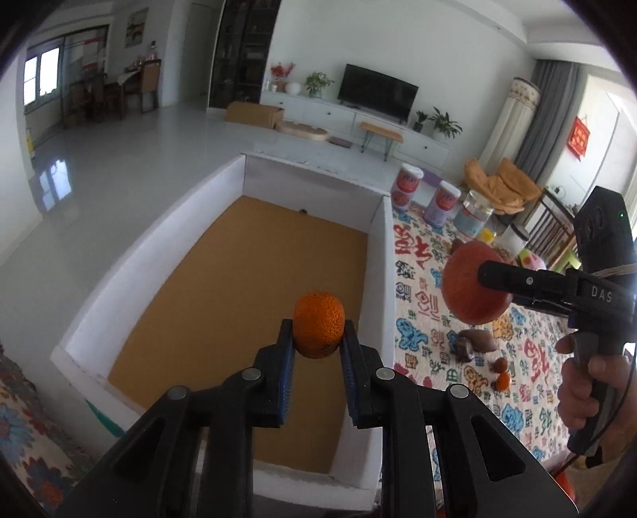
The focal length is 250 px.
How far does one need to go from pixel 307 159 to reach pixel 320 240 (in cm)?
181.9

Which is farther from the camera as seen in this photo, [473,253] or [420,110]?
[420,110]

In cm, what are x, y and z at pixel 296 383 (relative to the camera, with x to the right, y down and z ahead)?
(-2.3, 14.5, 27.3)

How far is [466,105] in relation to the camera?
209.7 cm

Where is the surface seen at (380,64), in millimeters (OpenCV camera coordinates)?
(752, -2321, 2093)

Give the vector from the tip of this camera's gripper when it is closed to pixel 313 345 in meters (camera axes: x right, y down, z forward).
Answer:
(0.000, 0.002, -0.024)

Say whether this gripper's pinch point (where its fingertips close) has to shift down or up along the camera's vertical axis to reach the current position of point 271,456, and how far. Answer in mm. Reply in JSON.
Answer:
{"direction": "down", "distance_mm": 174}

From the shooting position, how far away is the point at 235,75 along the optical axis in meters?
2.38

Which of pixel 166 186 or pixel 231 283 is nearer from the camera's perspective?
pixel 231 283

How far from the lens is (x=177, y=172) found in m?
1.58

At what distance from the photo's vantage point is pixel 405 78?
83.80 inches

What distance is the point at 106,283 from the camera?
19.1 centimetres

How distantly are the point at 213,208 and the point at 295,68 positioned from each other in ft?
9.86

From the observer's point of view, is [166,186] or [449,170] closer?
[166,186]

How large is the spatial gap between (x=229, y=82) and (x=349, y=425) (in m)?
3.61

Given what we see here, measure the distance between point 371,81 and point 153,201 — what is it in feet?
8.51

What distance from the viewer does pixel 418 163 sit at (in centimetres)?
262.7

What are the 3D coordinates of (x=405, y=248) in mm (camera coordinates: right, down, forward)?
(200, -33, 520)

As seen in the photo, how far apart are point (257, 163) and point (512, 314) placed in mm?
688

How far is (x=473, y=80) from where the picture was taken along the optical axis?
6.041 feet

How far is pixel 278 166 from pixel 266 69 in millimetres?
2917

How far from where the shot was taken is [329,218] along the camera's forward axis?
1.667ft

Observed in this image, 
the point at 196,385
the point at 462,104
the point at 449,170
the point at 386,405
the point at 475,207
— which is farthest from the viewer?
the point at 449,170

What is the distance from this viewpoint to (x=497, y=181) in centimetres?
191.6

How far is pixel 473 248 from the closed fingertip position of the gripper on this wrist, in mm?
158

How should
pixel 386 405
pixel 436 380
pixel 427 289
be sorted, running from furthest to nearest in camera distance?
1. pixel 427 289
2. pixel 436 380
3. pixel 386 405

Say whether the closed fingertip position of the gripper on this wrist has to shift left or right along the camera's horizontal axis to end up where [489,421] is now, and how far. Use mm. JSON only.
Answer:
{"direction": "right", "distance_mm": 51}
